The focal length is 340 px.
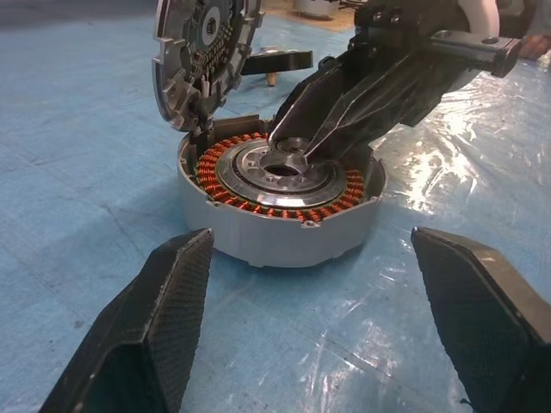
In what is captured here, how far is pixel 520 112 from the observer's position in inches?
13.76

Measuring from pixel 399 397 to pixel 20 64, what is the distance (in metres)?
0.388

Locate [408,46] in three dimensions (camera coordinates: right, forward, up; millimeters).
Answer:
(58, 147, 72)

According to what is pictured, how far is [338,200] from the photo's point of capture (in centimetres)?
14.3

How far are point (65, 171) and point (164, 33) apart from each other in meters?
0.115

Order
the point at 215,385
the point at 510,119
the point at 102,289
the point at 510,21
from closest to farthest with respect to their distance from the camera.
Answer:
the point at 215,385 → the point at 102,289 → the point at 510,21 → the point at 510,119

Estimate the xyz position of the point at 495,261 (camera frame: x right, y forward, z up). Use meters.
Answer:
(0.047, 0.072, -0.011)

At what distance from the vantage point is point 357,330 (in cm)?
12.8

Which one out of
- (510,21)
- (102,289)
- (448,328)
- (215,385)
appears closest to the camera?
(448,328)

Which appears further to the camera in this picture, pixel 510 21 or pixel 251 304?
pixel 510 21

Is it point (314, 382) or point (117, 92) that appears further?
point (117, 92)

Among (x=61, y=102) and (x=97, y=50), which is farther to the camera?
(x=97, y=50)

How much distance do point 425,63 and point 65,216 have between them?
176mm

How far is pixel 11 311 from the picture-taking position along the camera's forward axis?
11.6 centimetres

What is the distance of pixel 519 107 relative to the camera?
0.365 meters

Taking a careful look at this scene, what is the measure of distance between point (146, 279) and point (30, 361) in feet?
0.220

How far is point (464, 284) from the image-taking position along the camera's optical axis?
0.075 metres

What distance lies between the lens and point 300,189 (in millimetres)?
142

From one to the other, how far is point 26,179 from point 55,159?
21 millimetres

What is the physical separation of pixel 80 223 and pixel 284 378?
113 millimetres

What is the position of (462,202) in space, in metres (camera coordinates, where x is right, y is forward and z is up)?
(0.116, 0.209, 0.004)

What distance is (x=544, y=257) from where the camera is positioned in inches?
6.92

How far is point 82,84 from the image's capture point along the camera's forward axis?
0.280 m
